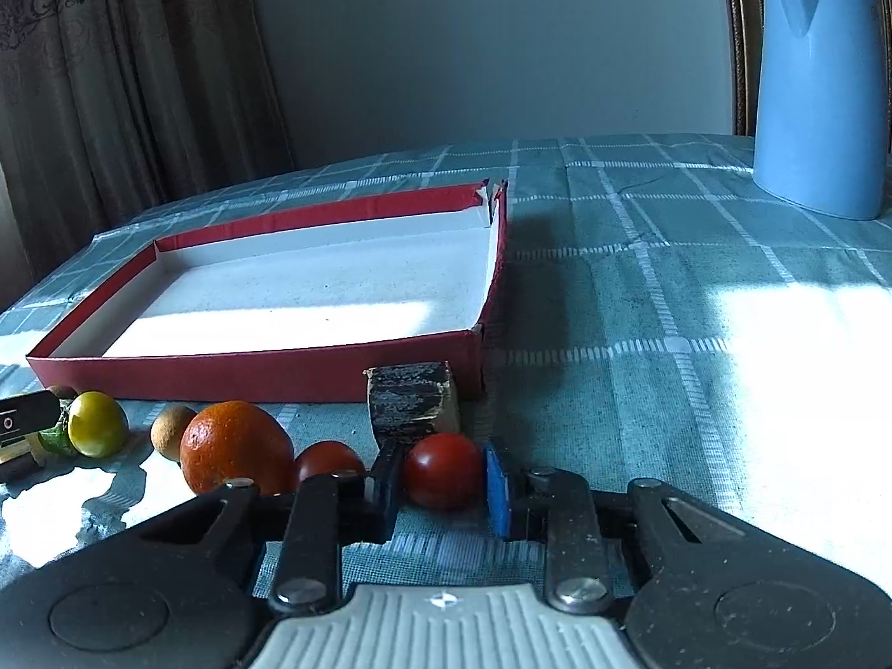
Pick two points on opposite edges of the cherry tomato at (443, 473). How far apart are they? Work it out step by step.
True size: about 2.3 cm
Endpoints: (443, 433), (443, 512)
Size in pixels = 512 - 433 = 79 px
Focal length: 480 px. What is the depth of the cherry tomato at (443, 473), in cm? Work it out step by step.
Depth = focal length * true size / size in pixels = 480 * 2.3 / 79 = 14.0 cm
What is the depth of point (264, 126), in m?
1.27
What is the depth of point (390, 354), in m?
0.19
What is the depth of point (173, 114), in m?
0.93
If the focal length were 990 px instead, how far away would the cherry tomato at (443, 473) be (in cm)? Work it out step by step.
Depth = focal length * true size / size in pixels = 990 * 2.3 / 79 = 28.8 cm
